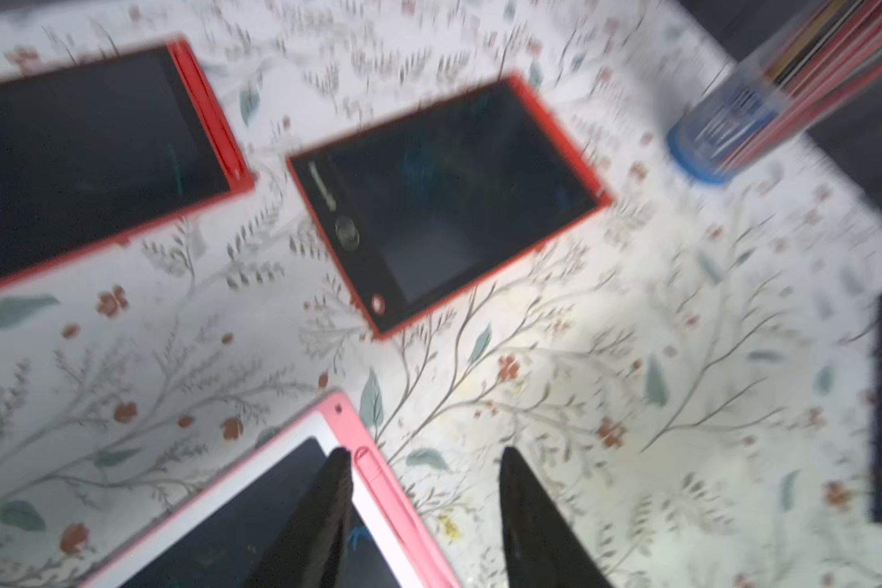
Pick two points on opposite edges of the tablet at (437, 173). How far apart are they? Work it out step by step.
Actual size ≈ 13.8 cm
Edges: (403, 115), (495, 270)
Size in pixels = √((495 - 403)² + (270 - 115)²) = 180 px
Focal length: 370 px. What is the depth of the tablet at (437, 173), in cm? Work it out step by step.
Distance from the camera = focal length · actual size / size in pixels = 370 · 13.8 / 180 = 28.4 cm
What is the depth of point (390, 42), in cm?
33.4
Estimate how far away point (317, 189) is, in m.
0.27
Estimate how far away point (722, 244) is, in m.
0.31
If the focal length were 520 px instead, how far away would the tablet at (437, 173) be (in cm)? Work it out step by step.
Distance from the camera = focal length · actual size / size in pixels = 520 · 13.8 / 180 = 39.9 cm
